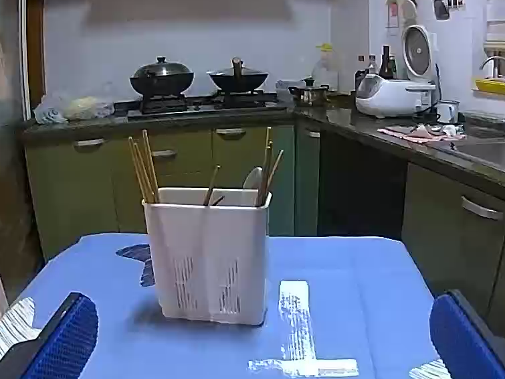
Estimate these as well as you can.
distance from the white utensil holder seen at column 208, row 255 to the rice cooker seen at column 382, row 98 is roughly 53.3 inches
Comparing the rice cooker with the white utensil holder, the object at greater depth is the rice cooker.
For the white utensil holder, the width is 5.4 inches.
